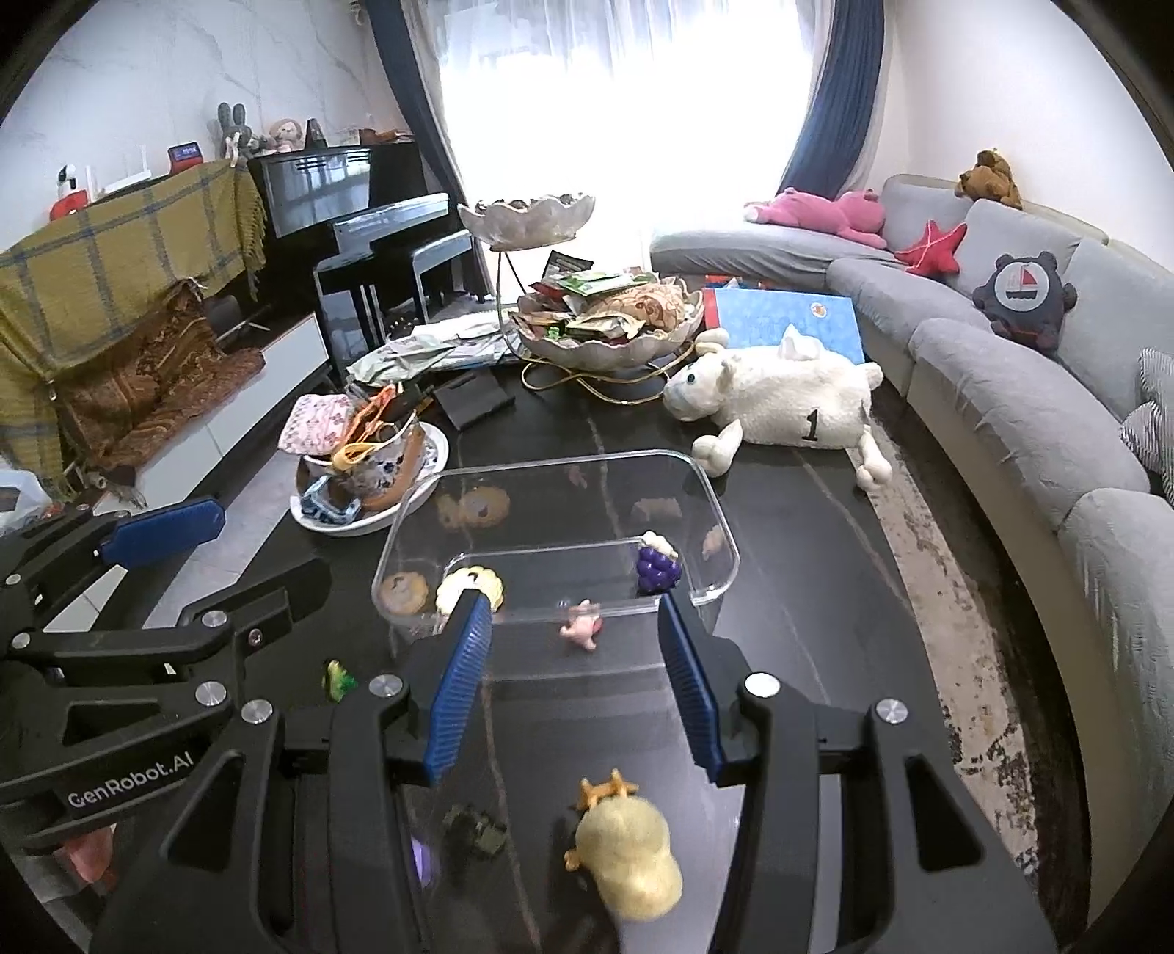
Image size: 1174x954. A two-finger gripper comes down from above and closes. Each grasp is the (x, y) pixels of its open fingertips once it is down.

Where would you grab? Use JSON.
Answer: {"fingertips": [[458, 856], [491, 801]]}

